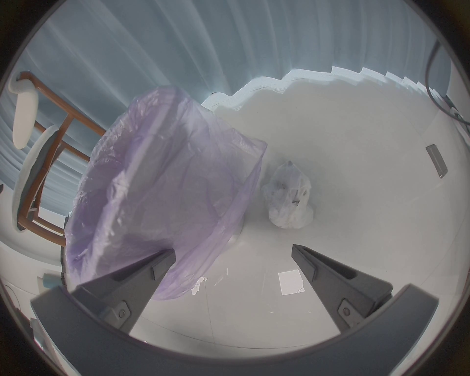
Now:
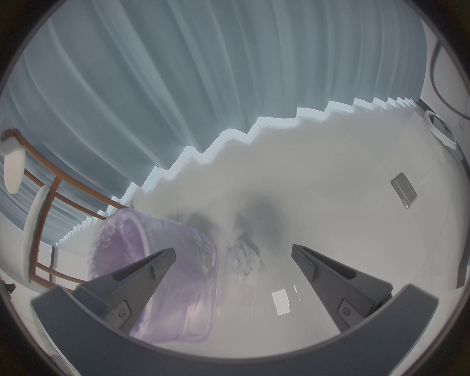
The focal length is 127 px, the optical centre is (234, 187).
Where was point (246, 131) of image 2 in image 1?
[279, 78]
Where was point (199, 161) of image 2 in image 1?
[226, 105]
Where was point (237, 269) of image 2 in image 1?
[281, 201]
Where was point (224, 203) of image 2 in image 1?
[257, 139]
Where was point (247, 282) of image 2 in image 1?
[285, 229]
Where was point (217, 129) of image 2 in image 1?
[248, 75]
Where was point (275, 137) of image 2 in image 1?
[310, 88]
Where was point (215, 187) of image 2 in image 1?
[245, 125]
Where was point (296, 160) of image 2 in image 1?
[335, 107]
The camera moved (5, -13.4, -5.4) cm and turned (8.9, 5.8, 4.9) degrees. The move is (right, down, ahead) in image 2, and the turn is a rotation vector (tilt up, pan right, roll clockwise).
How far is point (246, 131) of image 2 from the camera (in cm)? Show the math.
Match in image 1: (279, 78)
Lens distortion: too large to triangulate
Depth by eye ≈ 50.9 cm
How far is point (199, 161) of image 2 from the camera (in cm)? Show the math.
Match in image 1: (226, 105)
Lens distortion: too large to triangulate
Depth by eye ≈ 56.2 cm
